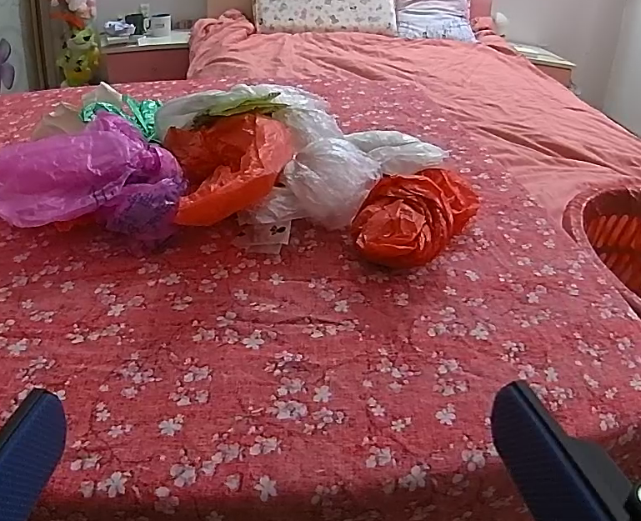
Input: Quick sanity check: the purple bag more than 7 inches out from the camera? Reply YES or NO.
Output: YES.
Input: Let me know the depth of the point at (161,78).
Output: 83.5 inches.
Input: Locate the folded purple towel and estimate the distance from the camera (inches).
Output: I can't see the folded purple towel here.
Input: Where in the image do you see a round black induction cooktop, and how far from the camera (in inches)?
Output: I can't answer that: there isn't a round black induction cooktop in the photo.
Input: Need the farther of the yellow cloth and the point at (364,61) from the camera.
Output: The camera can't see the yellow cloth from here.
